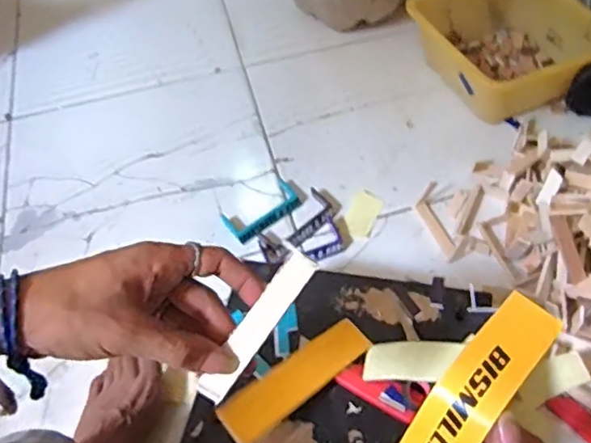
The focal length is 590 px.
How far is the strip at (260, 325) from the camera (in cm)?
37.8
